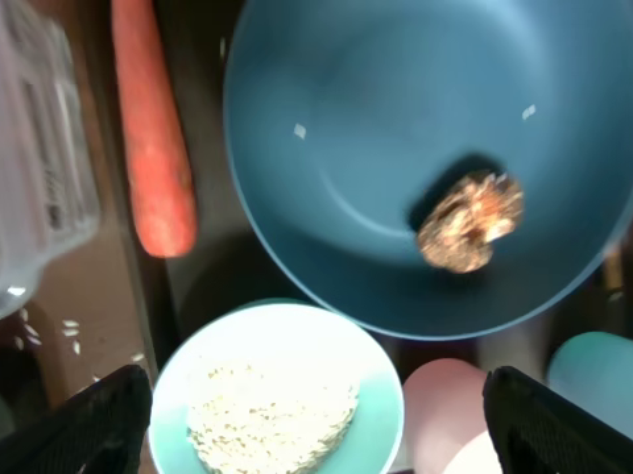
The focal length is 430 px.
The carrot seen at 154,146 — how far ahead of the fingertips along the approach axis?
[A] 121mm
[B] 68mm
[A]

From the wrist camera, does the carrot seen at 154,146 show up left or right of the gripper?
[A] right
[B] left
[B]

